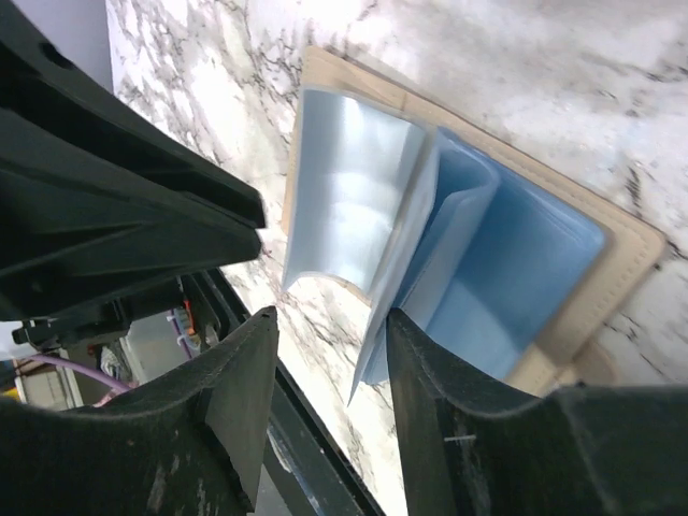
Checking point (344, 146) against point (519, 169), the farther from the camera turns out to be point (344, 146).
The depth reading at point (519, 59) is 13.2 centimeters.
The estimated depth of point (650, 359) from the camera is 12.5 centimeters.
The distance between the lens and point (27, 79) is 11.8 centimeters.
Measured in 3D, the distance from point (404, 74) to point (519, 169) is 6.2 centimeters.
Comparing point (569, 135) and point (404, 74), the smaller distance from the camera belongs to point (569, 135).
